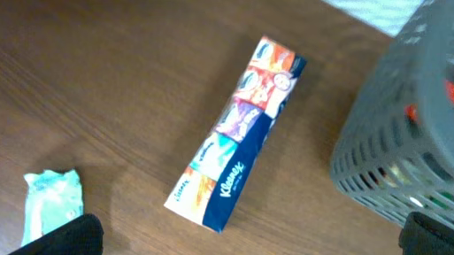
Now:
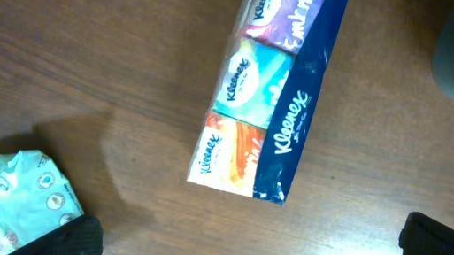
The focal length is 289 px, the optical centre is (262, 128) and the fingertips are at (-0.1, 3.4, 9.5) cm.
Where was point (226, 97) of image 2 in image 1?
[198, 159]
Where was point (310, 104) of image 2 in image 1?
[244, 170]
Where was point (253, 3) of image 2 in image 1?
[222, 116]
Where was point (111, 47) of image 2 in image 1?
[140, 130]
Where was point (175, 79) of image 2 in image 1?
[171, 153]
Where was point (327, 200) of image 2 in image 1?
[256, 253]
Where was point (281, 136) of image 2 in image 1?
[225, 186]
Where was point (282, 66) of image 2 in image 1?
[231, 147]
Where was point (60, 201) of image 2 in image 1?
[73, 215]
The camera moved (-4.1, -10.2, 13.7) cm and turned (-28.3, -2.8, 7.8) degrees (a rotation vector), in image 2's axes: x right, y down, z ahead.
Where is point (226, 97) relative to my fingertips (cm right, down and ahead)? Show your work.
Match in image 1: (198, 159)
Lens distortion: small
Corrected for the turn = (198, 159) rotated by (28.3, 2.8, -7.8) degrees = (204, 19)
Shift in y = 19 - 97 = -78 px
Pixels from centre = 19 - 128 = -109 px
Depth = (focal length · move down - pixels from centre · move ahead) / shift = (289 · (-10.2) - (-109) · 13.7) / (-78) = (-2947.8 - (-1493.3)) / (-78) = -1454.5 / (-78) = 18.6 cm
Right of the camera = (x - centre x) · depth / focal length = (226 - 262) · 18.6 / 289 = -2.3 cm
Down from the camera = (y - centre y) · depth / focal length = (97 - 128) · 18.6 / 289 = -2.0 cm
Offset = (right, down, depth) - fingertips = (-2.3, -2.0, 18.6) - (-0.1, 3.4, 9.5) = (-2.2, -5.4, 9.1) cm
Is that point where the fingertips would close? no
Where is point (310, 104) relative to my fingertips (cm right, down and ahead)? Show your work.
Match in image 1: (244, 170)
Lens distortion: small
Corrected for the turn = (244, 170) rotated by (28.3, 2.8, -7.8) degrees = (254, 24)
Shift in y = 24 - 104 = -80 px
Pixels from centre = 24 - 128 = -104 px
Depth = (focal length · move down - pixels from centre · move ahead) / shift = (289 · (-10.2) - (-104) · 13.7) / (-80) = (-2947.8 - (-1424.8)) / (-80) = -1523 / (-80) = 19.0 cm
Right of the camera = (x - centre x) · depth / focal length = (310 - 262) · 19.0 / 289 = 3.2 cm
Down from the camera = (y - centre y) · depth / focal length = (104 - 128) · 19.0 / 289 = -1.6 cm
Offset = (right, down, depth) - fingertips = (3.2, -1.6, 19.0) - (-0.1, 3.4, 9.5) = (3.3, -5.0, 9.5) cm
Is that point where the fingertips would close? no
